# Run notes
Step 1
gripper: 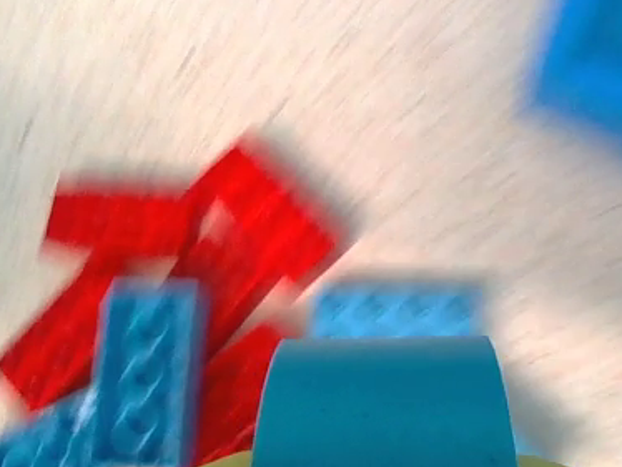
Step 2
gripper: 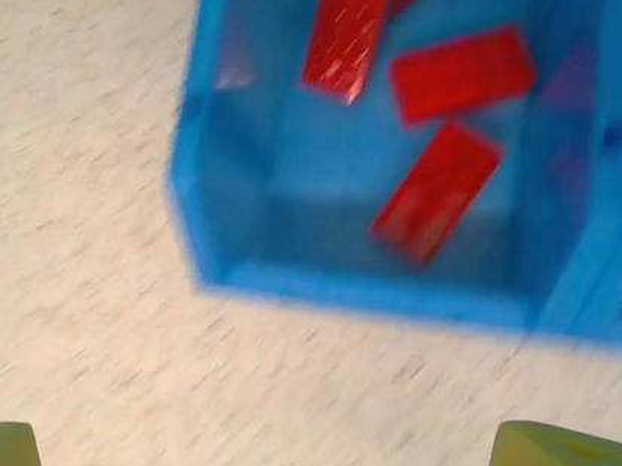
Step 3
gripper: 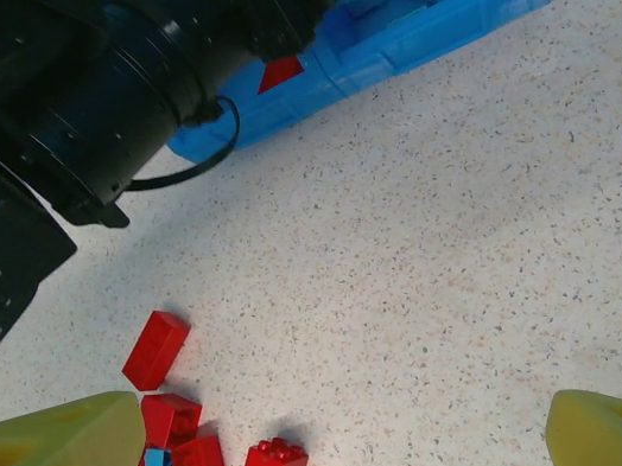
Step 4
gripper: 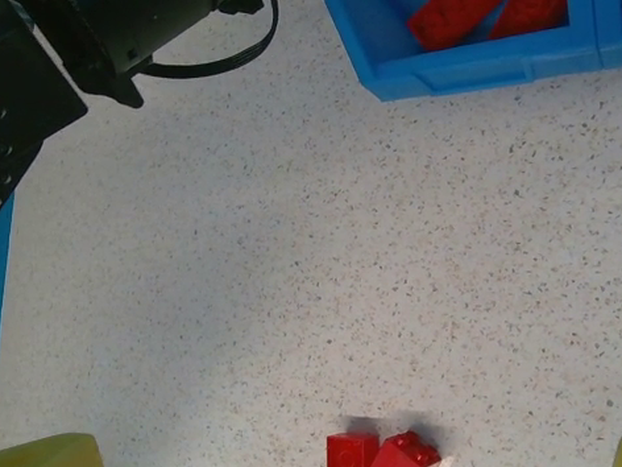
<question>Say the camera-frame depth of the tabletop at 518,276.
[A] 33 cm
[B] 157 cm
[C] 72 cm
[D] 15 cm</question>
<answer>A</answer>
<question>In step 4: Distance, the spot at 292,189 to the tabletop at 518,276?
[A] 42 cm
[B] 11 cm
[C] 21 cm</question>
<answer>C</answer>
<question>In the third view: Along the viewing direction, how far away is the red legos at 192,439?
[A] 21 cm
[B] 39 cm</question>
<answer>B</answer>
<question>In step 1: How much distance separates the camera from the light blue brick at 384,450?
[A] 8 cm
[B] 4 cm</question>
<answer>A</answer>
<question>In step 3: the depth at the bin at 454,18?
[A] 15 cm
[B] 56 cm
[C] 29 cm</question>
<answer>C</answer>
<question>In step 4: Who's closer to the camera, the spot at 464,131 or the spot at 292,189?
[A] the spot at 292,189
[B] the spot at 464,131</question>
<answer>B</answer>
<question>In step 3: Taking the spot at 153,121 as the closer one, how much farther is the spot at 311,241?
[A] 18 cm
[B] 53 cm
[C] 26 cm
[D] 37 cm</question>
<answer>A</answer>
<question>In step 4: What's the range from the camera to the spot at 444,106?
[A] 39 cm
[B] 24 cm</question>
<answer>A</answer>
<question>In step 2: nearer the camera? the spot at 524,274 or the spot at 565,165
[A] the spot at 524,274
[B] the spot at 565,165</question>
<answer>B</answer>
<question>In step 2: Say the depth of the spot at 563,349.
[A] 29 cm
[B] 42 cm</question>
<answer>A</answer>
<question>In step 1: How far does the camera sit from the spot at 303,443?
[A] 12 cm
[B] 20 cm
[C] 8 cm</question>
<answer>C</answer>
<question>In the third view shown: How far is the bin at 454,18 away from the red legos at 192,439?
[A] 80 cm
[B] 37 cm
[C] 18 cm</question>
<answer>B</answer>
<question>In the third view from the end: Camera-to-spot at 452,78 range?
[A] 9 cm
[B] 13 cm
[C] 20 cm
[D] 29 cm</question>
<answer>D</answer>
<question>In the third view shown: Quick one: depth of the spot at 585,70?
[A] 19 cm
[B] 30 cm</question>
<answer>B</answer>
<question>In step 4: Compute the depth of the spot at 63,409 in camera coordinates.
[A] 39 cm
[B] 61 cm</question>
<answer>B</answer>
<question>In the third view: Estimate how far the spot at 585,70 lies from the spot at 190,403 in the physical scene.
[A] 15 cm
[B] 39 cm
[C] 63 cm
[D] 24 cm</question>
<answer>B</answer>
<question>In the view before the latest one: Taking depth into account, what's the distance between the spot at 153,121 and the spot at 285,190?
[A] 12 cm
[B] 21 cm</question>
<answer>B</answer>
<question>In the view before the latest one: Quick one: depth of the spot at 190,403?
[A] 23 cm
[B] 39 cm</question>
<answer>B</answer>
